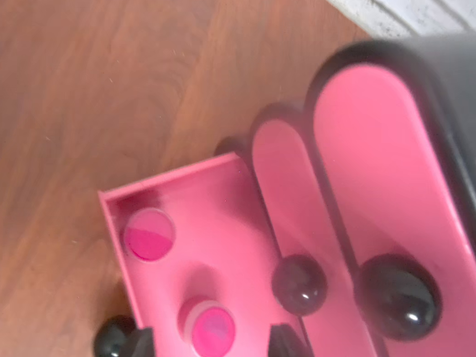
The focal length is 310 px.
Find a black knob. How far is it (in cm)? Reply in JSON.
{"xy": [304, 272], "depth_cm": 17.5}
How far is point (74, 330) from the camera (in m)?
0.200
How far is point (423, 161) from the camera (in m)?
0.114
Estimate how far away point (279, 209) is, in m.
0.197
